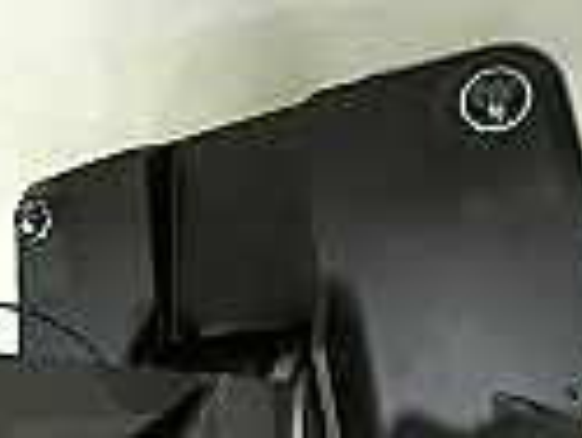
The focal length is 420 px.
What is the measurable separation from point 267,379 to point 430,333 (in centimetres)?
14.5

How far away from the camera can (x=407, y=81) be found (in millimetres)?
369

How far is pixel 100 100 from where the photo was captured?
84.5 cm

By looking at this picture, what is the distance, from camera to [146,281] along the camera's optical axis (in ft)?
1.523

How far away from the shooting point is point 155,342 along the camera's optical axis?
1.481 feet

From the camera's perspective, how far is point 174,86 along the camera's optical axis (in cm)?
78.3

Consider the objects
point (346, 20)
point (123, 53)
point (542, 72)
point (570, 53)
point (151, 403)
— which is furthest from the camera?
point (123, 53)

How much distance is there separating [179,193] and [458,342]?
34.3cm

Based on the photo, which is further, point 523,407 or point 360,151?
point 360,151

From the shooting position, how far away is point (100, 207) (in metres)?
0.504

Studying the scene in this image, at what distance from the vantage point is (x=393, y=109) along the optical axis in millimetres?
372

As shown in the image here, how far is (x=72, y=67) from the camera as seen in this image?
87.0cm

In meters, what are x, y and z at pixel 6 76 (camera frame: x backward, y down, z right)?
(-0.938, -0.318, -0.633)

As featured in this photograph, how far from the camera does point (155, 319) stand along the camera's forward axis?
1.497 ft

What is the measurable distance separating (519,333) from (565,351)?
0.110ft

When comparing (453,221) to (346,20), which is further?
(346,20)

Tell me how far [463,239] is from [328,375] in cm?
15.6

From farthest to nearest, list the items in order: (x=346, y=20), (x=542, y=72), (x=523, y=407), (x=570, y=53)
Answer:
(x=346, y=20) > (x=570, y=53) > (x=542, y=72) > (x=523, y=407)

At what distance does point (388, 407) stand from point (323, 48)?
1.801ft

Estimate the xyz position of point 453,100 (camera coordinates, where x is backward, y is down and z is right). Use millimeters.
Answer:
(-353, -100, 137)

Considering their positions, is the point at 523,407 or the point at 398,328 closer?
the point at 523,407

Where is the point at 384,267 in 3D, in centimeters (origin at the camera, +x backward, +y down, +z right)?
(-36.5, 4.3, 8.1)

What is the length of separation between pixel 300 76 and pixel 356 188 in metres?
0.385
